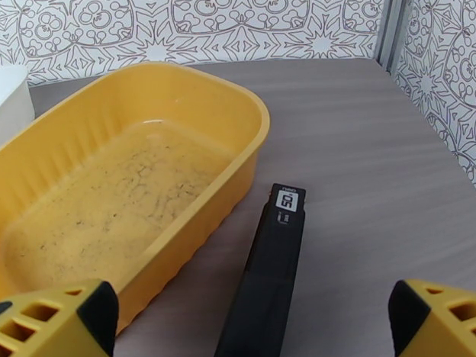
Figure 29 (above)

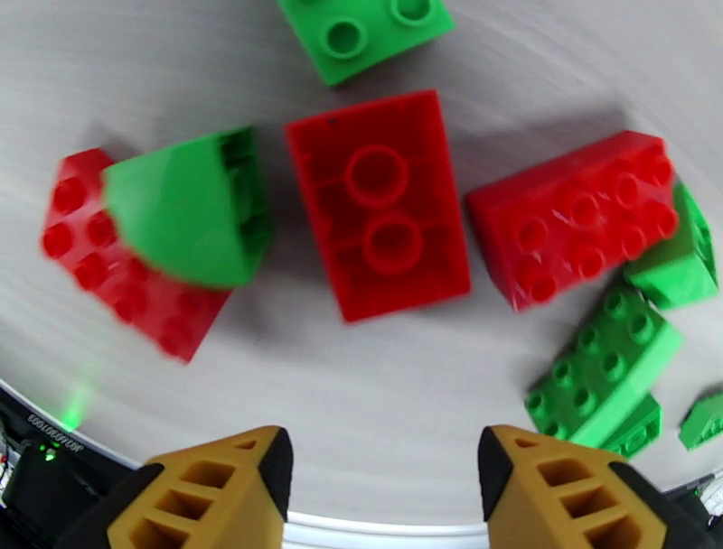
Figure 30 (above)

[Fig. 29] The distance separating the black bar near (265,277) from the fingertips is 0.06 metres.
